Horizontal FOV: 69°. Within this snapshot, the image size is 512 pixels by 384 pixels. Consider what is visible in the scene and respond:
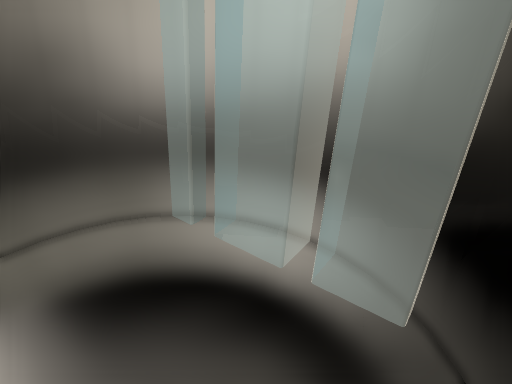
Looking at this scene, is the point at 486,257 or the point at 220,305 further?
the point at 220,305

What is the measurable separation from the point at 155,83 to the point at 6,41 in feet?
0.250

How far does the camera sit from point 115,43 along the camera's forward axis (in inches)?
8.37

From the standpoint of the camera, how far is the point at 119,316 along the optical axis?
19.0 centimetres

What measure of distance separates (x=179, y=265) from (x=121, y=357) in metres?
0.067

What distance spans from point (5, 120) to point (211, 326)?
15.5 centimetres

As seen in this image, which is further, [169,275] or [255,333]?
[169,275]

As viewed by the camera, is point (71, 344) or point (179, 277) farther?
point (179, 277)

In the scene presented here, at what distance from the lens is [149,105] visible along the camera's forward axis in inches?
9.22

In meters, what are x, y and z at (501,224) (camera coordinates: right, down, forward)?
(0.096, 0.013, 0.146)

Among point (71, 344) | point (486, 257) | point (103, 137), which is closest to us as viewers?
point (486, 257)

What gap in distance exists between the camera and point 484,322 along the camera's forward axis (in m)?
0.157

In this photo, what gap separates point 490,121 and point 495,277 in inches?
2.45

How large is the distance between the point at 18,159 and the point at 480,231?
0.781ft

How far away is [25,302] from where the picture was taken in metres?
0.195

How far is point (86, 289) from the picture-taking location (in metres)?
0.206

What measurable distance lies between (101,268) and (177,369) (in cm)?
8.6

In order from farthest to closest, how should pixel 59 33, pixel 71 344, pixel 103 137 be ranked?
1. pixel 103 137
2. pixel 59 33
3. pixel 71 344

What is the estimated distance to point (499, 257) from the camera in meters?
0.148

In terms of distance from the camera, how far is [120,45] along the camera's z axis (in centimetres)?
21.4

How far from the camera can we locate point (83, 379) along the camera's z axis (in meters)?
0.160

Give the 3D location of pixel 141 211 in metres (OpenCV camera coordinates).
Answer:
(-0.082, 0.014, 0.268)

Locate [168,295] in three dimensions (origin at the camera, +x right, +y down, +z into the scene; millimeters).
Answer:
(-48, 57, 205)
